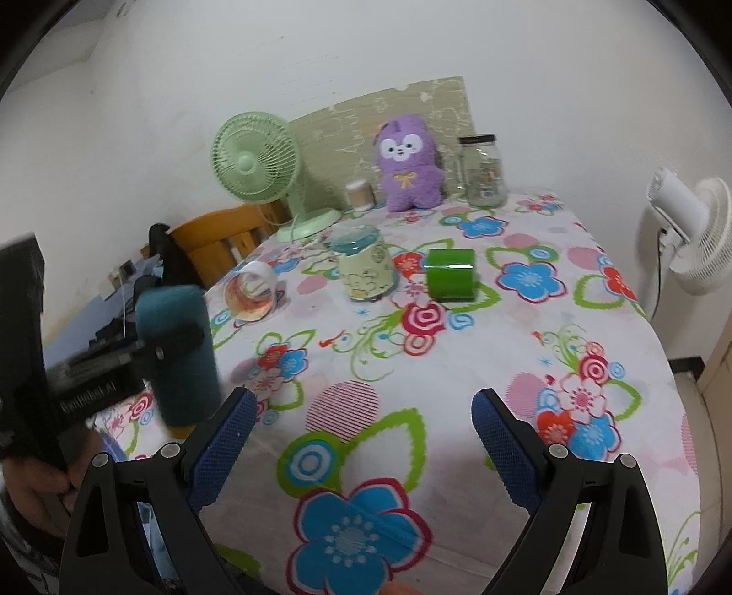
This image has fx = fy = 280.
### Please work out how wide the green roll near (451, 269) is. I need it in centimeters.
4.8 cm

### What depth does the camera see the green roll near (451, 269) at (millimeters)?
256 mm

